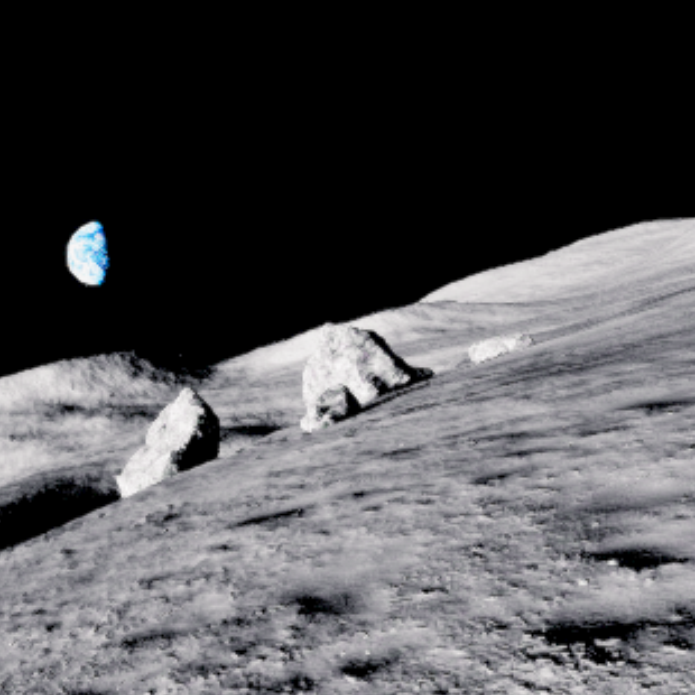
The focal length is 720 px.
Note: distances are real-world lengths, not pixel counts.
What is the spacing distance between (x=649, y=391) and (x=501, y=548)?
5759 millimetres

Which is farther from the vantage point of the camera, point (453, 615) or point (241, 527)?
point (241, 527)

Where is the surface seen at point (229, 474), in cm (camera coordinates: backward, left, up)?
(-1818, 308, -338)

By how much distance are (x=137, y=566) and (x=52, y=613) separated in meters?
1.49

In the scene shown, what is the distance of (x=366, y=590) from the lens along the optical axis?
5.73 meters

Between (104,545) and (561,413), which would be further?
(104,545)

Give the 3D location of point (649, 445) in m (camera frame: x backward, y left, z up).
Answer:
(-7.62, -3.11, -1.07)

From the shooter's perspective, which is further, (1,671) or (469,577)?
(1,671)

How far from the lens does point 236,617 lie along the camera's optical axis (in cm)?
607

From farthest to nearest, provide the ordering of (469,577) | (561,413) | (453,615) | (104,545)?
(104,545)
(561,413)
(469,577)
(453,615)

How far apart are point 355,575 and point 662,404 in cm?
524

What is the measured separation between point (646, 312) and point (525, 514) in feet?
81.3

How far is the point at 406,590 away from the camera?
5.47 metres

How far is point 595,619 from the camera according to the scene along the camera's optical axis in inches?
165

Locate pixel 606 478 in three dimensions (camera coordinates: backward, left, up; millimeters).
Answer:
(-6925, -2443, -1296)

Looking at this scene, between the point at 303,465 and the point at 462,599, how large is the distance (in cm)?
1019

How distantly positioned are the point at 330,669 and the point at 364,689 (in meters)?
0.44

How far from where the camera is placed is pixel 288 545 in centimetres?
797

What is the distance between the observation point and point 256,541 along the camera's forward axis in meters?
8.74

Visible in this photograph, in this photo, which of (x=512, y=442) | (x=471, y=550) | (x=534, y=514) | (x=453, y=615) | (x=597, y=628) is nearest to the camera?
(x=597, y=628)

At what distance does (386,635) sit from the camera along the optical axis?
4.75 meters

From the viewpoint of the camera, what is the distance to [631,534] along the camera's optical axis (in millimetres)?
5370

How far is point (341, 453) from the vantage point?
14.7m
